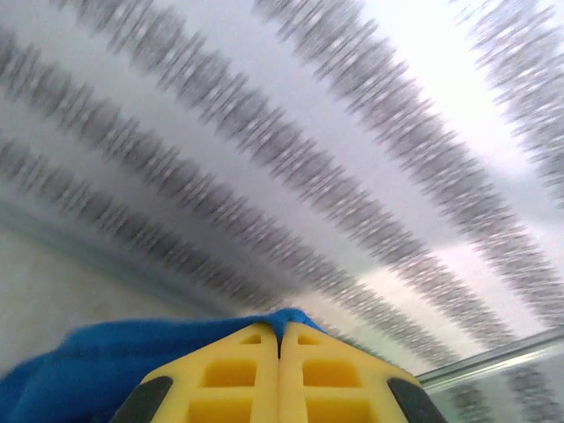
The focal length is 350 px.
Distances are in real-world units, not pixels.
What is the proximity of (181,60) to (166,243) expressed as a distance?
0.987 ft

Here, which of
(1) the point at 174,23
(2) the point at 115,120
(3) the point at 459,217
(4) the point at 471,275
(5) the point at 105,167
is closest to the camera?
(1) the point at 174,23

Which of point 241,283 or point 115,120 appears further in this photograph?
point 241,283

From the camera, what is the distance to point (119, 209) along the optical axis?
1.707ft

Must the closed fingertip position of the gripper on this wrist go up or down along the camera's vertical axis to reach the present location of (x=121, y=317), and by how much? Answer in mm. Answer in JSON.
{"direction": "down", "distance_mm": 124}

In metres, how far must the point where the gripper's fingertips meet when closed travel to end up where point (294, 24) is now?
0.349

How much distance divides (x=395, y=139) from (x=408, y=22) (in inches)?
5.47

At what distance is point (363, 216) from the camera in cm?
53.8

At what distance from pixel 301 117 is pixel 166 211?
248 millimetres

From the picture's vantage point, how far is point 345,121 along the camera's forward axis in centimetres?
43.1

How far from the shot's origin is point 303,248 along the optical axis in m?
0.584

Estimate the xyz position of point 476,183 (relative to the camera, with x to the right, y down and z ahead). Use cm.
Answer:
(29.0, -4.4, 49.9)

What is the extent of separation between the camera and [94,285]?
20.78 inches

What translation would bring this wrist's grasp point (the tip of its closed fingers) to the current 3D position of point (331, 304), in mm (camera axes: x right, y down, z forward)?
(110, 146, 600)

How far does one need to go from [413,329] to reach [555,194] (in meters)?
0.394

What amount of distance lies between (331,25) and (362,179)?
0.209 meters

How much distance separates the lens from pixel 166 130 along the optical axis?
43.5 centimetres

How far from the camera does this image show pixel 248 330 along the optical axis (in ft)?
0.278

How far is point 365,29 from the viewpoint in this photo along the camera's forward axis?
360 mm

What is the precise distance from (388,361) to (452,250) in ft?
1.335

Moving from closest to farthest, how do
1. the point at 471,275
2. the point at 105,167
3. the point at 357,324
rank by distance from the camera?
1. the point at 105,167
2. the point at 471,275
3. the point at 357,324

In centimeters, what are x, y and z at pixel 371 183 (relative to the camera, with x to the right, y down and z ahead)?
(13.6, -4.4, 49.6)

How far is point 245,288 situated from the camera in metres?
0.655

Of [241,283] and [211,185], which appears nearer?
[211,185]

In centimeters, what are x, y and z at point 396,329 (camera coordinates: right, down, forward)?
(26.4, 25.2, 75.9)

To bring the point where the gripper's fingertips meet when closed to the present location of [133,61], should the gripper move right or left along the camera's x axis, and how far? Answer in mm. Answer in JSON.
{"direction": "left", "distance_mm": 157}

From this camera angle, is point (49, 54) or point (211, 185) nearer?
point (49, 54)
